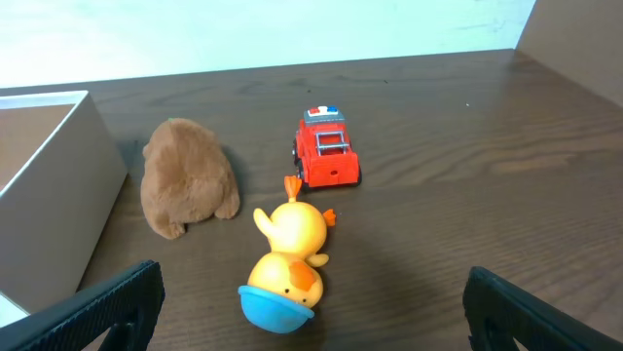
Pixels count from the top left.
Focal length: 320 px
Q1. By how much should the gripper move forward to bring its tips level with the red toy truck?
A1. 217 mm

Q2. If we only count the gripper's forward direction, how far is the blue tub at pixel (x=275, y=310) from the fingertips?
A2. 76 mm

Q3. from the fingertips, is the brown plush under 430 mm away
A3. yes

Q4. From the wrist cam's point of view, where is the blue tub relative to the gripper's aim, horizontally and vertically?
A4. left: 21 mm; down: 92 mm

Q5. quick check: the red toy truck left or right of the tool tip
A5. right

